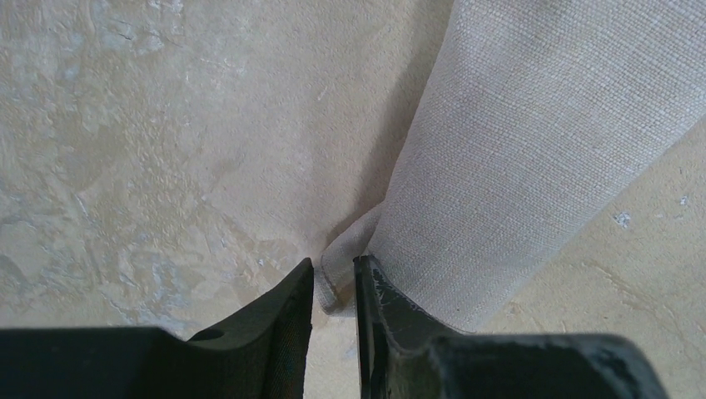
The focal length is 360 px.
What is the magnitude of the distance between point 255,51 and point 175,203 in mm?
75

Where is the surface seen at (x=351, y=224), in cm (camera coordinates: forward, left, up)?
(15.5, 0.3, -0.9)

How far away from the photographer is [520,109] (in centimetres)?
11.5

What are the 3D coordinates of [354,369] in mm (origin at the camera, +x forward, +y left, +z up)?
(199, 2, -93)

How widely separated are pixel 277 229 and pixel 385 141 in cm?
6.2

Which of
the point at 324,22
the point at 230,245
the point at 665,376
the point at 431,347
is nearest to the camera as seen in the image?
the point at 431,347

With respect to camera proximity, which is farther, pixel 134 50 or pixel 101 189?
pixel 101 189

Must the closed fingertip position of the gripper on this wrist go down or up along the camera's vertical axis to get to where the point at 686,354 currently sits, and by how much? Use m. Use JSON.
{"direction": "down", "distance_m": 0.052}

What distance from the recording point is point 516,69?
11.2 cm

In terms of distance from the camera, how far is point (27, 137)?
144mm

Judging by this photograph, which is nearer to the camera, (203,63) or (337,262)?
(203,63)

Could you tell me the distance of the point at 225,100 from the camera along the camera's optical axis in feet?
0.436

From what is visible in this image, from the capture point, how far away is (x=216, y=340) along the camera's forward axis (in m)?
0.066

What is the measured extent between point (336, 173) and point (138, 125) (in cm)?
8.0

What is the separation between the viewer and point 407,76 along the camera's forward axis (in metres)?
0.125

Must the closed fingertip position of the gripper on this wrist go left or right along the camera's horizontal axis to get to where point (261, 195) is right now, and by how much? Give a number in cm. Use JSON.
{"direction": "left", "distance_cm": 3.3}

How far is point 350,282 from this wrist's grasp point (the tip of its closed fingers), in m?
0.020

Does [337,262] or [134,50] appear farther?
[337,262]

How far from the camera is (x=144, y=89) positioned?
13.2 centimetres

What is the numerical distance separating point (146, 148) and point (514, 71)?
0.140 metres

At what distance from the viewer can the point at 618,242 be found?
15.2 centimetres

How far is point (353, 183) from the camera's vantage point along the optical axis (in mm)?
146

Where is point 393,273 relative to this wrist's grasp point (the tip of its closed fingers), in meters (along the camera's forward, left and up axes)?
(0.005, -0.023, -0.005)

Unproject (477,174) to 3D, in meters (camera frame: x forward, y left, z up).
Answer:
(0.127, -0.042, 0.010)

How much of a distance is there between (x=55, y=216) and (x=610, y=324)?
26.8 cm

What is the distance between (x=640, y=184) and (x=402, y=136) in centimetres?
9.6

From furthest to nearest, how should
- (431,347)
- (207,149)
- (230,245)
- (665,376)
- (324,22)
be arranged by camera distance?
1. (665,376)
2. (230,245)
3. (207,149)
4. (324,22)
5. (431,347)
